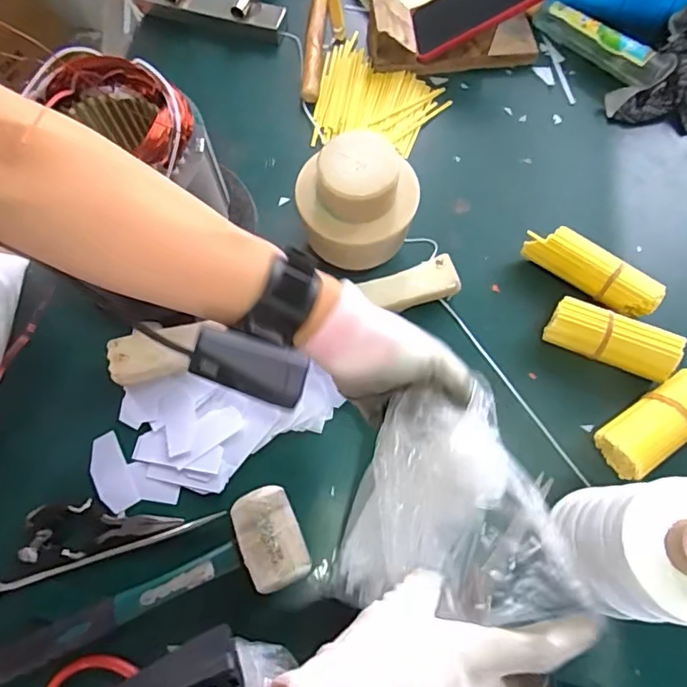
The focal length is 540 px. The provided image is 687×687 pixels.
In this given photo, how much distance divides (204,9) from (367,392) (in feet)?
1.780

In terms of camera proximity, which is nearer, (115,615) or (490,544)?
(490,544)

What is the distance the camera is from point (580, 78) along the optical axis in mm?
640

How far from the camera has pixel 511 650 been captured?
1.026ft

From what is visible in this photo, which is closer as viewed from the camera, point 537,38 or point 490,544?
point 490,544

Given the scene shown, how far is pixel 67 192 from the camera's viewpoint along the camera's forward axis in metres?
0.275

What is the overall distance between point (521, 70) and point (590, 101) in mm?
93

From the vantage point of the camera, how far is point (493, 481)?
0.377 metres

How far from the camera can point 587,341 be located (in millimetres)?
496

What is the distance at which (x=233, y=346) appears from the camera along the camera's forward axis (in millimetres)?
321

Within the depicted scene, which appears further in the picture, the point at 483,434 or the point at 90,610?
the point at 90,610

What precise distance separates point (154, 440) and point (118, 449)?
34 millimetres

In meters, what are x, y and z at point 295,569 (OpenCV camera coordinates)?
(-0.037, 0.170, 0.418)

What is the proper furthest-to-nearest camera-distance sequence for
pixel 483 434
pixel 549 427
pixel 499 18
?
pixel 499 18 → pixel 549 427 → pixel 483 434

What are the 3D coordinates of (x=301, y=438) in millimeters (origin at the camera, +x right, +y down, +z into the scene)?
(-39, 87, 503)

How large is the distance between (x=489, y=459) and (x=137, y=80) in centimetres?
40.0

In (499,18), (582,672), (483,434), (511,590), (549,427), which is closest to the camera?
(511,590)

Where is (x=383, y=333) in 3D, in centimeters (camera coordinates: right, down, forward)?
(2.7, -0.7, 36.0)

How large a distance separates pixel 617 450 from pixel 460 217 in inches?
10.76

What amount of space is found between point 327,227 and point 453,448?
217mm

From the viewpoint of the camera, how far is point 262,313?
1.090ft

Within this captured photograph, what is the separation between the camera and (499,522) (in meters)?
0.369

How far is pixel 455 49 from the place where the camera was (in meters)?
0.615
